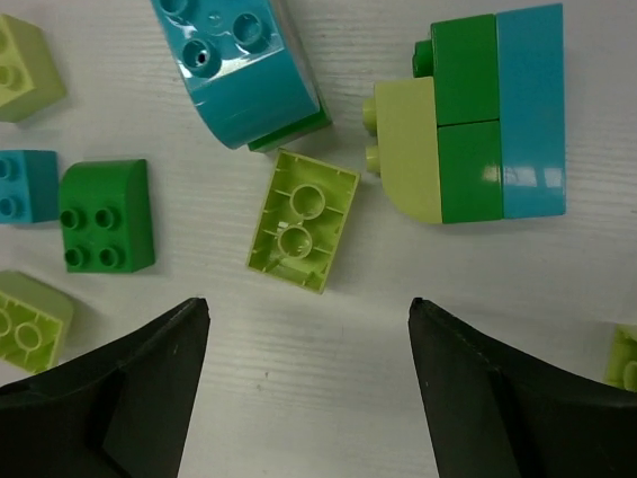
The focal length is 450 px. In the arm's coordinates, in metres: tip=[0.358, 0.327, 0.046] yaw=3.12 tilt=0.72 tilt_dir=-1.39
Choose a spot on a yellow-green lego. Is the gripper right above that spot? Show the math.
Yellow-green lego: at (3, 65)
Where the gripper would land: (316, 294)
Gap right in the image ≈ -0.126 m
Gap up in the image ≈ 0.089 m
Image right, in the arm's axes = (cos(yaw), sin(yaw)) = (cos(3.12), sin(3.12)) = (-1.000, 0.022)
Image up, in the arm's axes = (-sin(yaw), cos(yaw)) = (-0.022, -1.000)
Move = gap right · image right + gap up · image up = -0.126 · (-1.000, 0.022) + 0.089 · (-0.022, -1.000) = (0.124, -0.092) m
New position = tip + move = (0.358, 0.327) + (0.124, -0.092) = (0.482, 0.235) m
Length of the move = √(0.124² + (-0.092)²) = 0.154 m
Lined up (within 0.02 m)? 0.154 ≥ 0.02, so no
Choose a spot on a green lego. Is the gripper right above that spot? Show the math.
Green lego: at (106, 221)
Where the gripper would land: (316, 294)
Gap right in the image ≈ -0.088 m
Gap up in the image ≈ 0.027 m
Image right, in the arm's axes = (cos(yaw), sin(yaw)) = (cos(3.12), sin(3.12)) = (-1.000, 0.022)
Image up, in the arm's axes = (-sin(yaw), cos(yaw)) = (-0.022, -1.000)
Move = gap right · image right + gap up · image up = -0.088 · (-1.000, 0.022) + 0.027 · (-0.022, -1.000) = (0.087, -0.029) m
New position = tip + move = (0.358, 0.327) + (0.087, -0.029) = (0.445, 0.298) m
Length of the move = √(0.087² + (-0.029)²) = 0.092 m
Lined up (within 0.02 m)? 0.092 ≥ 0.02, so no
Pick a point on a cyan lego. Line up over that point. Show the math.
Cyan lego: at (11, 184)
Where the gripper would land: (316, 294)
Gap right in the image ≈ -0.131 m
Gap up in the image ≈ 0.042 m
Image right, in the arm's axes = (cos(yaw), sin(yaw)) = (cos(3.12), sin(3.12)) = (-1.000, 0.022)
Image up, in the arm's axes = (-sin(yaw), cos(yaw)) = (-0.022, -1.000)
Move = gap right · image right + gap up · image up = -0.131 · (-1.000, 0.022) + 0.042 · (-0.022, -1.000) = (0.130, -0.045) m
New position = tip + move = (0.358, 0.327) + (0.130, -0.045) = (0.488, 0.282) m
Length of the move = √(0.130² + (-0.045)²) = 0.138 m
Lined up to begin with (within 0.02 m)? 0.138 ≥ 0.02, so no
